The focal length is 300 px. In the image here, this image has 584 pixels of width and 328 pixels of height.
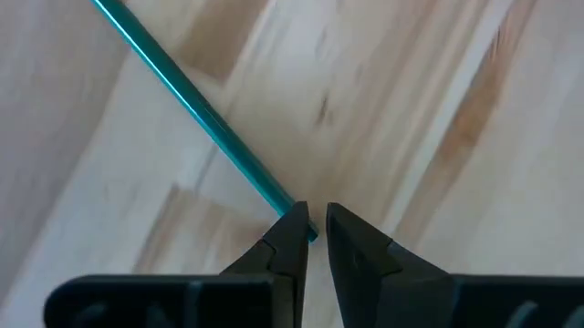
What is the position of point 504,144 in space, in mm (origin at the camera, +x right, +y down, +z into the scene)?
(89, -9, 124)

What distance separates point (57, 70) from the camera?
0.312ft

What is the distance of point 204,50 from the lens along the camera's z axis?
10.2 cm

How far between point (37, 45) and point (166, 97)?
1.64 inches

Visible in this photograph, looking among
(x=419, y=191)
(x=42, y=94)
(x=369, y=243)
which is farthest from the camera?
(x=419, y=191)

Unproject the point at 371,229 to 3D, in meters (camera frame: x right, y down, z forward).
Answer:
(0.021, 0.017, 0.081)

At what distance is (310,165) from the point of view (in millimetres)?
111

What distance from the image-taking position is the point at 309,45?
107 millimetres

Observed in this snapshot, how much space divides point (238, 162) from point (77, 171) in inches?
2.12

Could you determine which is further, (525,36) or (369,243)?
(525,36)

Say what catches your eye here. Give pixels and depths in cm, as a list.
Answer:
- thin teal pencil (197, 115): 10.2 cm

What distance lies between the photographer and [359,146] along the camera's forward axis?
0.374 ft

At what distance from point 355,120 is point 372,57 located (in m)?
0.025

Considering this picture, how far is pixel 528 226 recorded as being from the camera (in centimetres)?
13.0

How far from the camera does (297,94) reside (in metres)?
0.108

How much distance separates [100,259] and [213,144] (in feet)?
0.185

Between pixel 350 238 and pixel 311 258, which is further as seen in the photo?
pixel 311 258

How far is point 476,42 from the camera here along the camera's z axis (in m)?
0.118
